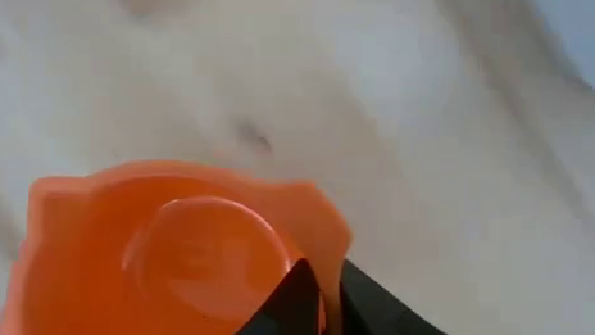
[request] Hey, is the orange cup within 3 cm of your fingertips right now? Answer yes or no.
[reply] no
